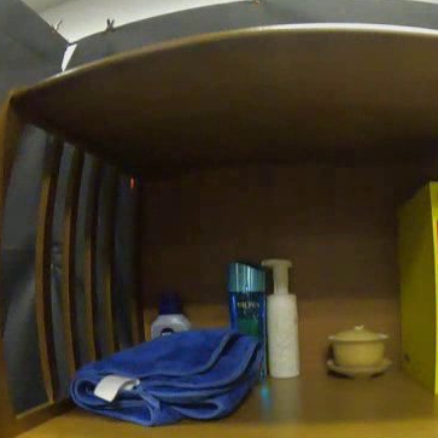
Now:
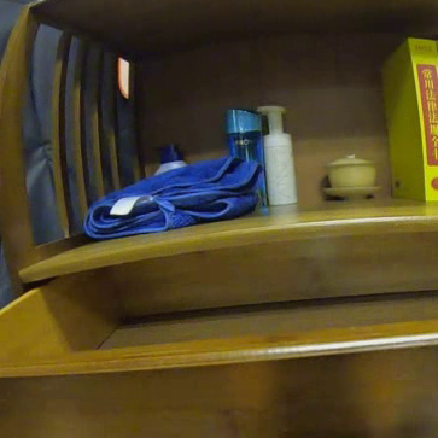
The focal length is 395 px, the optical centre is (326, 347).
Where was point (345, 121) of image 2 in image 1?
[356, 274]
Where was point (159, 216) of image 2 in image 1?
[144, 408]
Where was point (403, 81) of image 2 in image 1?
[421, 236]
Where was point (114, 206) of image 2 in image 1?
[97, 386]
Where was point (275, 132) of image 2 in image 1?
[280, 291]
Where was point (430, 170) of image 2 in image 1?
out of view
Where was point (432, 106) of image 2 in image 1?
out of view
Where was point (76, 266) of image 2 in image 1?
out of view
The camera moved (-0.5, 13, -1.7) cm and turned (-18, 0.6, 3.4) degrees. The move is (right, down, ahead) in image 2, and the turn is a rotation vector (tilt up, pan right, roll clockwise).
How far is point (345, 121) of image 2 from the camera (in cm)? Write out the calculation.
Match in image 1: (356, 274)
Lens distortion: too large to triangulate
Estimated depth ~ 58.7 cm
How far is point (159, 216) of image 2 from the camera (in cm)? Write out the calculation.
Match in image 1: (144, 408)
Lens distortion: too large to triangulate
Estimated depth ~ 39.1 cm
